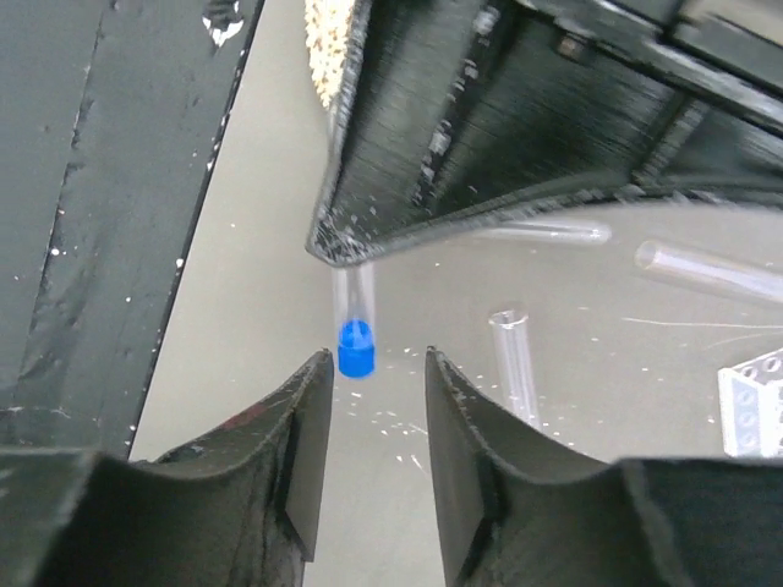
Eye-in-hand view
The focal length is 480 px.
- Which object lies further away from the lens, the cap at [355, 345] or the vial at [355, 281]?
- The vial.
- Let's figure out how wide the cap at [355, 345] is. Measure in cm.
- 1.2 cm.
